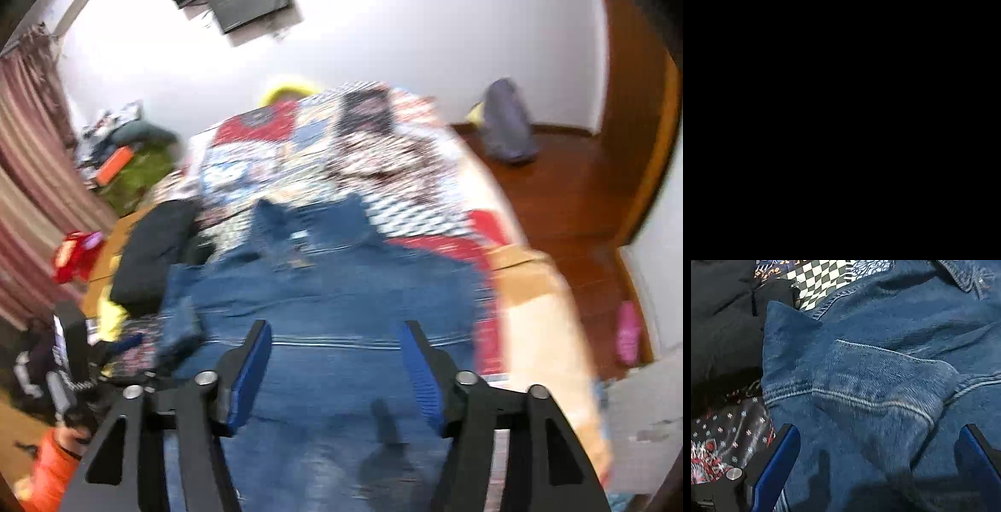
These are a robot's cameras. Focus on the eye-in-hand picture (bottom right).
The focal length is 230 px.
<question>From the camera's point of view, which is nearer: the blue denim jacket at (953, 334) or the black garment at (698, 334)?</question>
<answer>Should be the blue denim jacket.</answer>
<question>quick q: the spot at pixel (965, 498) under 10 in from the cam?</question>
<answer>yes</answer>
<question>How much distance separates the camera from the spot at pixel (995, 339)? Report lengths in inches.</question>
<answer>6.7 in.</answer>
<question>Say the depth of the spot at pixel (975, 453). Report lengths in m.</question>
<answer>Its depth is about 0.082 m.</answer>
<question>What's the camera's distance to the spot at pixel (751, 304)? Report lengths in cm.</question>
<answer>The depth is 25.8 cm.</answer>
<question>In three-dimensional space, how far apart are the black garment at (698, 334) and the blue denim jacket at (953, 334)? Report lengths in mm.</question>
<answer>It comes to 261 mm.</answer>
